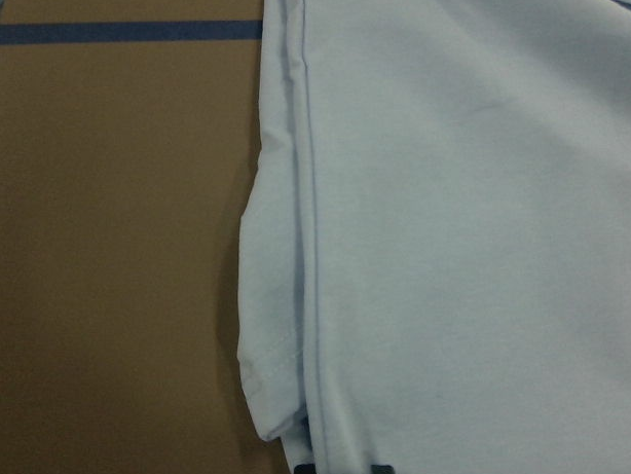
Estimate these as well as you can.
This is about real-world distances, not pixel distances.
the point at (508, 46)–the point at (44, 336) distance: 22.7 cm
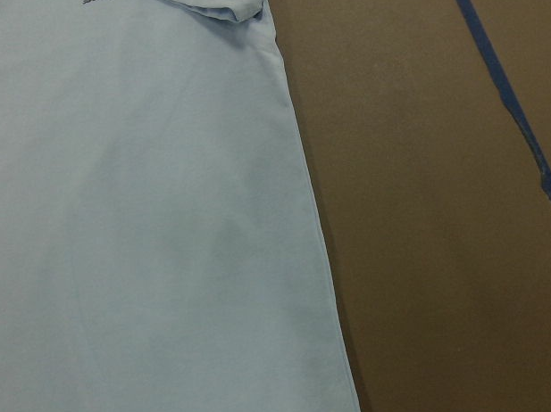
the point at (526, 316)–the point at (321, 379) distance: 13.2 cm
